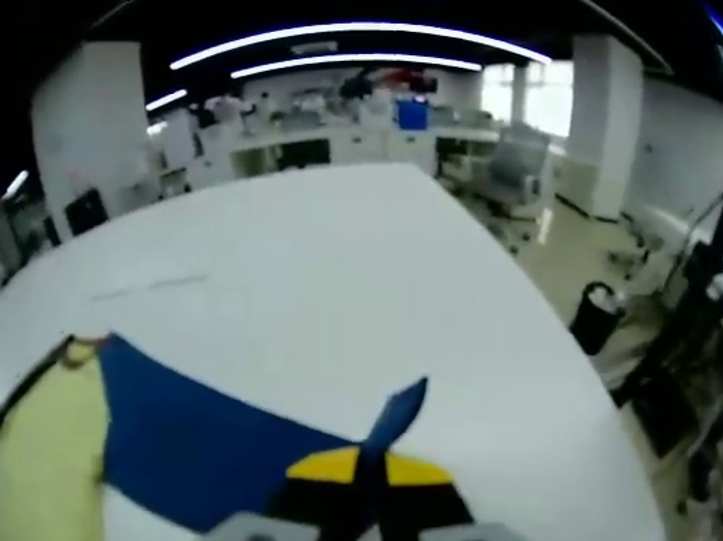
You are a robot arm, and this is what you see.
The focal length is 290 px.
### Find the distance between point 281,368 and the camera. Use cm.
24.1 cm

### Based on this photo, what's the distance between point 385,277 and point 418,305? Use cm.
6.5 cm

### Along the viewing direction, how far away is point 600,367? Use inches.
43.0 in

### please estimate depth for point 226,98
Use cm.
350.0 cm

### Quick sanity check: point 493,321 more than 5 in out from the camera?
Yes

